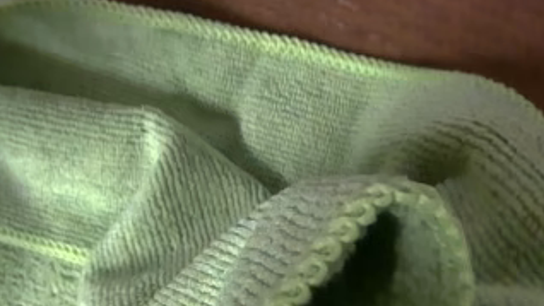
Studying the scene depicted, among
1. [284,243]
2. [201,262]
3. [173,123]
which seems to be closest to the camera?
[284,243]

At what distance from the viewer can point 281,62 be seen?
167mm

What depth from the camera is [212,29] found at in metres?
0.17

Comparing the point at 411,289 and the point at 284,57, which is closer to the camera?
the point at 411,289

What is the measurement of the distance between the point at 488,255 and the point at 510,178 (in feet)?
0.05

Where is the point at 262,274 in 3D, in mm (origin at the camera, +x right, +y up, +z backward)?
(-1, -18, -82)

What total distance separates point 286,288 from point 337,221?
0.48 inches

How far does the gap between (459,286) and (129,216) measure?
9.6 cm

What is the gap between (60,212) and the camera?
0.540 ft

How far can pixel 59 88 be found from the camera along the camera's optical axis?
177 millimetres

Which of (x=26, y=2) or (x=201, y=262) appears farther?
(x=26, y=2)

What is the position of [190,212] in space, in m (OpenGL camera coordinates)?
(-0.022, -0.017, -0.151)

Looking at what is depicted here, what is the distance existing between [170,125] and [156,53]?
0.094 feet

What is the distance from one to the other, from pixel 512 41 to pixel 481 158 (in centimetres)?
6.0

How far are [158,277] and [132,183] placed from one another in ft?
0.09

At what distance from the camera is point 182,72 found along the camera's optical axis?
17.2cm

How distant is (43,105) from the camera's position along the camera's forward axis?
0.533 feet

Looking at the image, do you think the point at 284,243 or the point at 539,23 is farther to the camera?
the point at 539,23

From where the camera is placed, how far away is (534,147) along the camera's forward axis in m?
0.12

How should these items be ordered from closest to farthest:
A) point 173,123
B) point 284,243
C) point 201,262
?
1. point 284,243
2. point 201,262
3. point 173,123

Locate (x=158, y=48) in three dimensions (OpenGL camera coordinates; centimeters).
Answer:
(-3.5, 3.2, -17.2)

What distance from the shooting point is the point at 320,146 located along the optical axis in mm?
162

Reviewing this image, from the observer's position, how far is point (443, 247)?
3.38 inches
